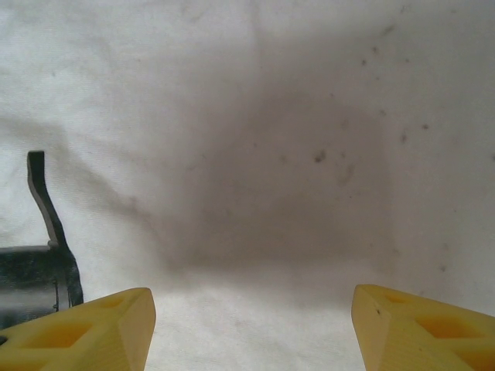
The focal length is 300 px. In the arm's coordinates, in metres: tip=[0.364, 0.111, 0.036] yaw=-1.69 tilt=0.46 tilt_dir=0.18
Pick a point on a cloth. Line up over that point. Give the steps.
Cloth: pixel (257, 158)
Where the gripper would land: (260, 279)
Error right in the image ≈ 0.000 m
Error up in the image ≈ 0.045 m
Image right, in the arm's axes = (cos(yaw), sin(yaw)) = (cos(-1.69), sin(-1.69)) = (-0.119, -0.993)
Image up, in the arm's axes = (-sin(yaw), cos(yaw)) = (0.993, -0.119)
Move = error right * image right + error up * image up = 0.000 * (-0.119, -0.993) + 0.045 * (0.993, -0.119) = (0.045, -0.005) m
Target = tip + move = (0.364, 0.111) + (0.045, -0.005) = (0.409, 0.106) m
Distance to move = sqrt(0.045^2 + (-0.005)^2) = 0.045 m
Already lined up (within 0.02 m)? 0.045 >= 0.02, so no
